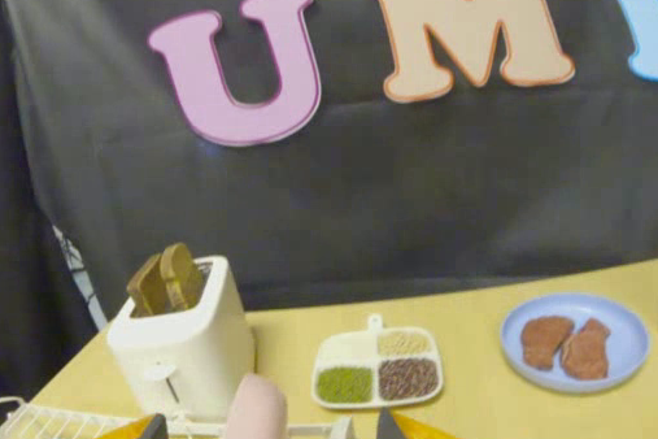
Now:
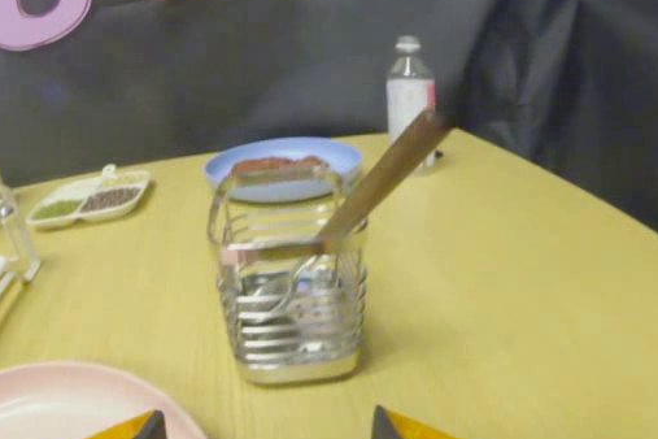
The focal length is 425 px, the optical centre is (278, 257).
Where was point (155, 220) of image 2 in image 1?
[462, 407]
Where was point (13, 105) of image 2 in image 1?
[233, 213]
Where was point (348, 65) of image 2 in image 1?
[600, 189]
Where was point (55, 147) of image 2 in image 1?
[283, 259]
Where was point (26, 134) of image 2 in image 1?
[251, 247]
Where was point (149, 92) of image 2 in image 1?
[398, 210]
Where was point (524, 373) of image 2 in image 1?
out of view
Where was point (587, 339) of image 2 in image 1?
out of view
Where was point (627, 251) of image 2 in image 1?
out of view
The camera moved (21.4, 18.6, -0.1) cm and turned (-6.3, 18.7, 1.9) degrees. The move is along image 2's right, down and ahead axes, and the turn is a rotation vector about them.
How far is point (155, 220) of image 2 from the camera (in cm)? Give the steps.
Match in image 1: (462, 407)
Lens distortion: too large to triangulate
Depth by eye ≈ 47.5 cm
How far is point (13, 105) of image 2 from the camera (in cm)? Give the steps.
Match in image 1: (233, 213)
Lens distortion: too large to triangulate
Depth by eye ≈ 71.7 cm
